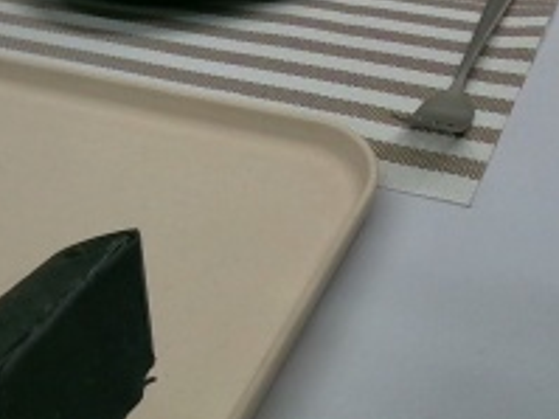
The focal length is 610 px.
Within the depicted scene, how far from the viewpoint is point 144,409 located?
16.3 cm

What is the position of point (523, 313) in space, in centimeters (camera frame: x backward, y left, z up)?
(-17.1, -7.2, -3.0)

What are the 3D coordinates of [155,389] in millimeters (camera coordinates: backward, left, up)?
(-168, 32, -48)

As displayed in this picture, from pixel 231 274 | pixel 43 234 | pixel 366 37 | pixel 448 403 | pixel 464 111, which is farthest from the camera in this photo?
pixel 366 37

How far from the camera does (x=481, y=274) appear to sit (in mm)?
184

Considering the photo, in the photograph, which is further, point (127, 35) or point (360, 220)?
point (127, 35)

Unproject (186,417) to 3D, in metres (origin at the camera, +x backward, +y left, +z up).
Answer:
(-0.160, 0.023, -0.053)

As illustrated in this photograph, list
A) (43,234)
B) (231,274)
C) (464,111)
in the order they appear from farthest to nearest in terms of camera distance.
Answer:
(464,111) > (43,234) > (231,274)

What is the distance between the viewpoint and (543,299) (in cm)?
17.4

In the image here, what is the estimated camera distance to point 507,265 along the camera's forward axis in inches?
7.29

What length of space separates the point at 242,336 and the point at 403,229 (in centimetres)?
6.5

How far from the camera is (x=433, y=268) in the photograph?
188mm

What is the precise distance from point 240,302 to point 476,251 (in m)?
0.076

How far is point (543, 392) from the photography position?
0.498 feet

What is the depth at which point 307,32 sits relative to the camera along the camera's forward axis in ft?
1.034

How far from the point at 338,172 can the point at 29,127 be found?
0.136 meters

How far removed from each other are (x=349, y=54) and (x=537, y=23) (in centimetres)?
9.8

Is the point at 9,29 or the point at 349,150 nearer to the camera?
the point at 349,150

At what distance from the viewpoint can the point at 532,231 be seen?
7.63 inches

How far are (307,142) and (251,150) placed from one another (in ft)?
0.074

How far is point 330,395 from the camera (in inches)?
6.35

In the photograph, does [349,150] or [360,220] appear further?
[349,150]

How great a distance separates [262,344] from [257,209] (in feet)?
0.184
